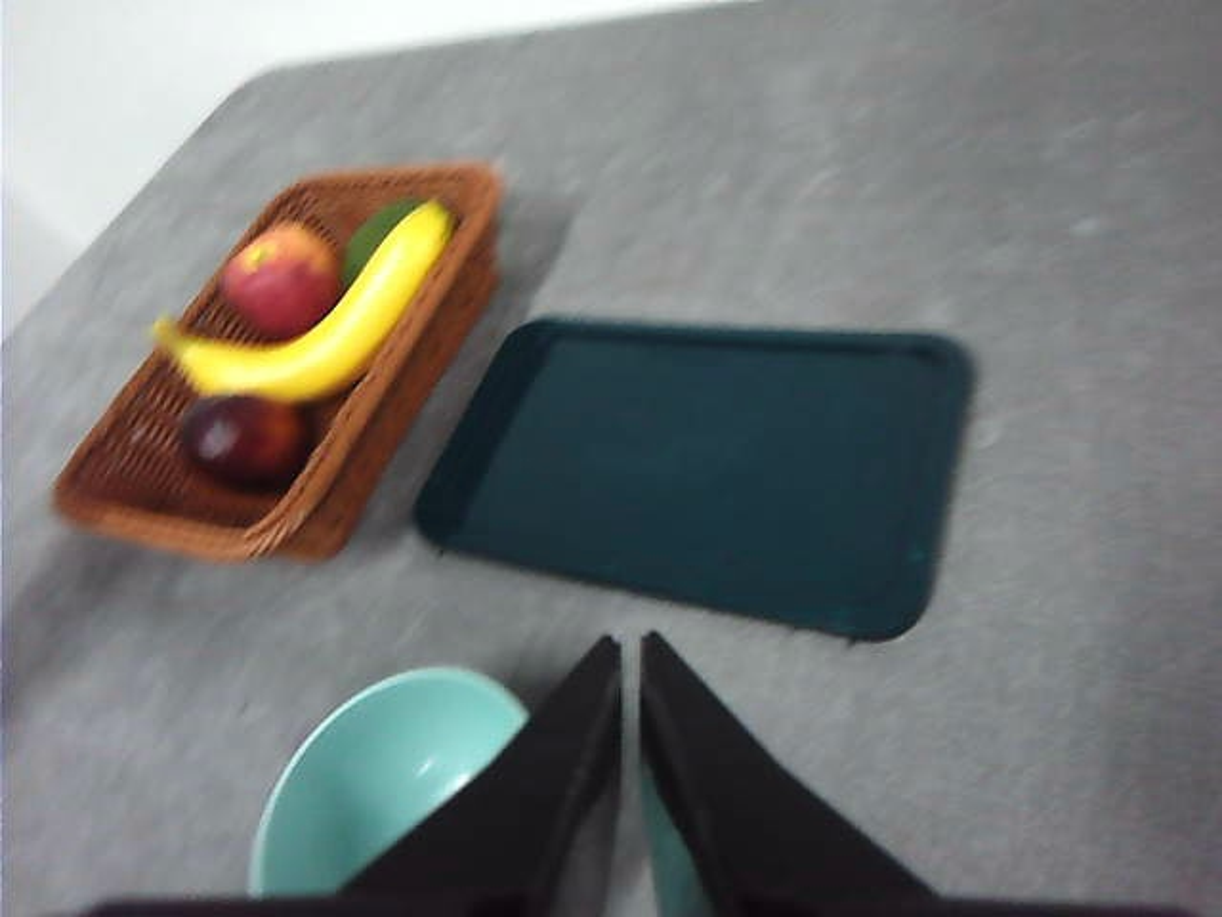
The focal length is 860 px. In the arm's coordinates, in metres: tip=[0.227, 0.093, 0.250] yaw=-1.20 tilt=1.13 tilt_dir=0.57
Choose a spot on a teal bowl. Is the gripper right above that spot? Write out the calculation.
Teal bowl: at (382, 776)
Spot straight below the gripper: below the image
Gap right in the image ≈ -0.189 m
Gap up in the image ≈ 0.079 m
Image right, in the arm's axes = (cos(yaw), sin(yaw)) = (cos(-1.20), sin(-1.20)) = (0.362, -0.932)
Image up, in the arm's axes = (-sin(yaw), cos(yaw)) = (0.932, 0.362)
Move = gap right × image right + gap up × image up = -0.189 × (0.362, -0.932) + 0.079 × (0.932, 0.362) = (0.005, 0.205) m
Target = tip + move = (0.227, 0.093) + (0.005, 0.205) = (0.232, 0.298) m
Distance to move = √(0.005² + 0.205²) = 0.205 m
Lined up (within 0.02 m)? 0.205 ≥ 0.02, so no
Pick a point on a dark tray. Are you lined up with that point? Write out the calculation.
Dark tray: at (707, 467)
Spot straight below the gripper: below the image
Gap right in the image ≈ -0.042 m
Gap up in the image ≈ 0.218 m
Image right, in the arm's axes = (cos(yaw), sin(yaw)) = (cos(-1.20), sin(-1.20)) = (0.362, -0.932)
Image up, in the arm's axes = (-sin(yaw), cos(yaw)) = (0.932, 0.362)
Move = gap right × image right + gap up × image up = -0.042 × (0.362, -0.932) + 0.218 × (0.932, 0.362) = (0.188, 0.118) m
Target = tip + move = (0.227, 0.093) + (0.188, 0.118) = (0.415, 0.211) m
Distance to move = √(0.188² + 0.118²) = 0.222 m
Lined up (within 0.02 m)? 0.222 ≥ 0.02, so no
